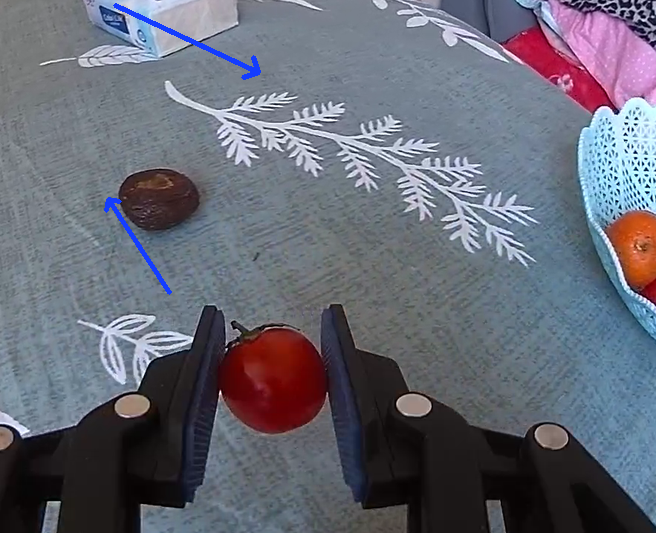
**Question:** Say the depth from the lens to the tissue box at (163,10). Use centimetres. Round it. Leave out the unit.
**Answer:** 30

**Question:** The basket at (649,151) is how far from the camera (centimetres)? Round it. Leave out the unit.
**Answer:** 27

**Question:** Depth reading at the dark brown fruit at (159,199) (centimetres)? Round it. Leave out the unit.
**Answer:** 21

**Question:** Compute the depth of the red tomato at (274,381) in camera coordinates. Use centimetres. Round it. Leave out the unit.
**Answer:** 11

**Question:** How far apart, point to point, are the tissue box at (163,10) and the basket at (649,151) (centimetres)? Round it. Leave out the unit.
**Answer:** 39

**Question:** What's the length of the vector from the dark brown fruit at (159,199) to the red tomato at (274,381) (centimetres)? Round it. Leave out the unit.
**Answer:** 14

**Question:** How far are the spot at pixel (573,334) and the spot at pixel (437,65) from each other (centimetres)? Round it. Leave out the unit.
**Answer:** 25

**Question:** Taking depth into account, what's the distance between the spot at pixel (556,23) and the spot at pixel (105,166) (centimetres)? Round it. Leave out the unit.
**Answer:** 145

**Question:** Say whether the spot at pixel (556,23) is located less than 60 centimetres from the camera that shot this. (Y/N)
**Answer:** N

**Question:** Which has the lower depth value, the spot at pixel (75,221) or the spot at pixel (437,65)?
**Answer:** spot at pixel (75,221)

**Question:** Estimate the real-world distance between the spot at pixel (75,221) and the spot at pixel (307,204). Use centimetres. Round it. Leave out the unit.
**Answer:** 13

